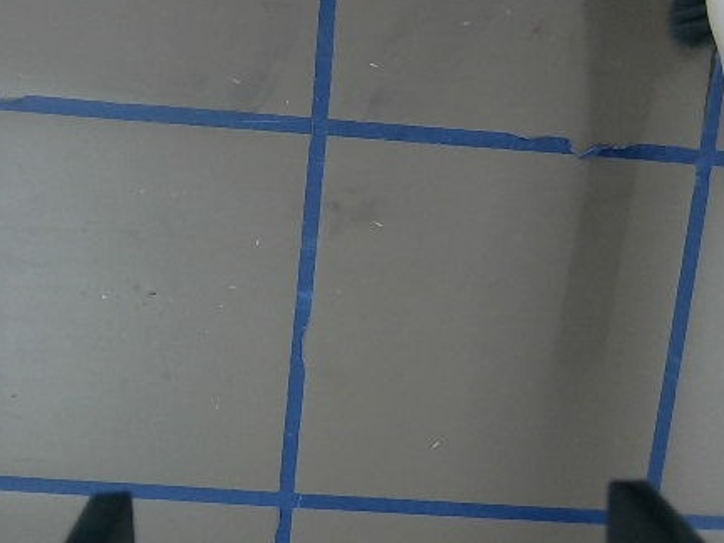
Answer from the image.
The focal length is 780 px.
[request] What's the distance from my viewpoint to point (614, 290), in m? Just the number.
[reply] 0.499
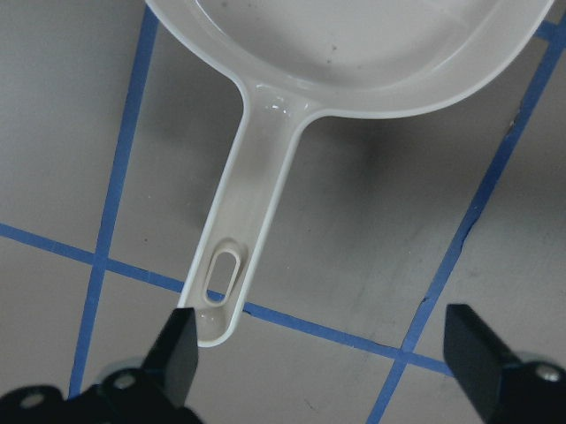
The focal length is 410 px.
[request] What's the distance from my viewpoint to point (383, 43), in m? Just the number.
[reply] 0.250
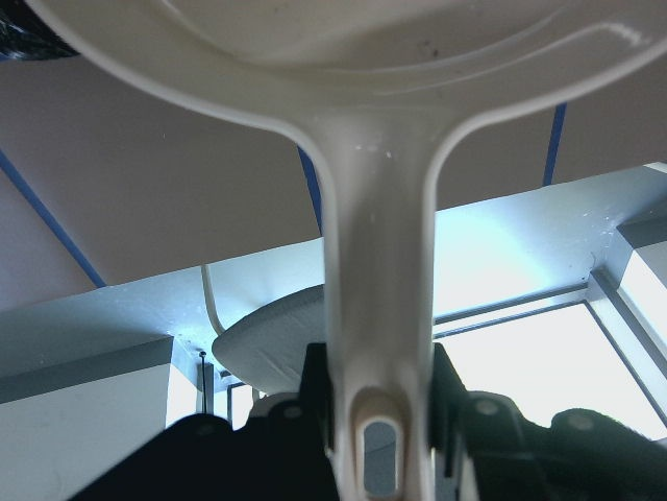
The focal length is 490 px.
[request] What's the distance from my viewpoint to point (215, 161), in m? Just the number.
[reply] 0.425
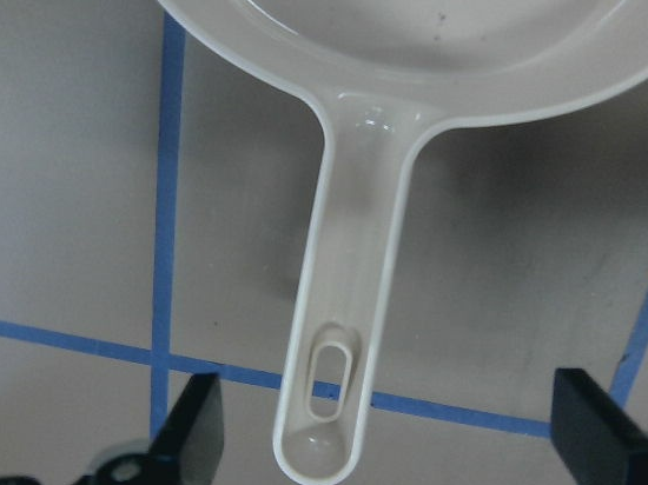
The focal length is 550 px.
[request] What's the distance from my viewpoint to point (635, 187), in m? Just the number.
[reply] 0.238
